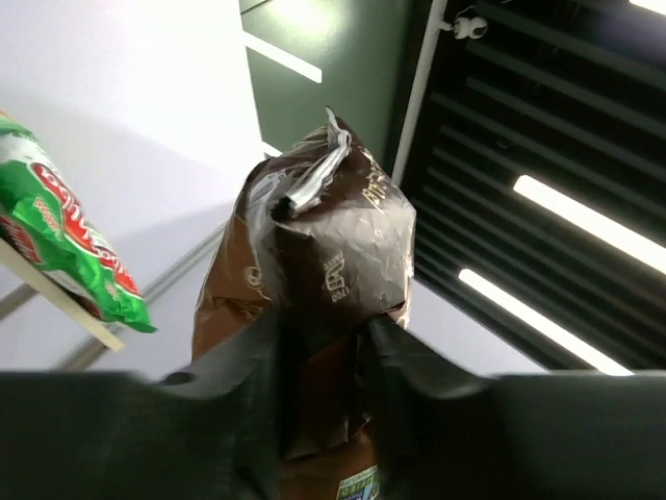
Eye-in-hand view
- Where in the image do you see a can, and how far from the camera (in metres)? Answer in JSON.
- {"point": null, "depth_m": null}
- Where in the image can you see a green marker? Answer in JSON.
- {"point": null}
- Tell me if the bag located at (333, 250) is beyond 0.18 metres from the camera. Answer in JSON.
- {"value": false}
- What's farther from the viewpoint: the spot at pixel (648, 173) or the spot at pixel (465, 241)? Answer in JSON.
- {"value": "spot at pixel (465, 241)"}
